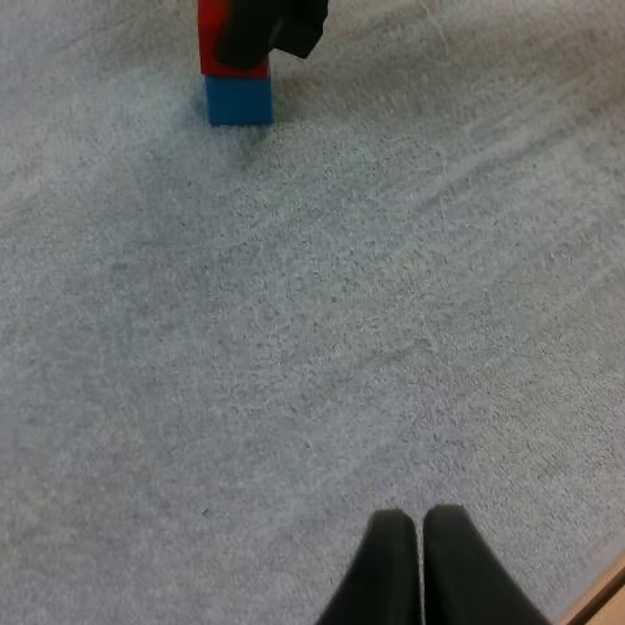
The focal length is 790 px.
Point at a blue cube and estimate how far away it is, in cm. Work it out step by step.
Pixel: (238, 100)
Edges: (207, 100), (271, 100)
Apparent size = 271 - 207 = 64 px
True size ≈ 3.9 cm
Depth = focal length × true size / apparent size = 790 × 3.9 / 64 = 48.1 cm
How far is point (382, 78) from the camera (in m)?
0.548
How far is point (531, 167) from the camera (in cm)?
51.7
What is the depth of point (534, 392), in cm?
43.4
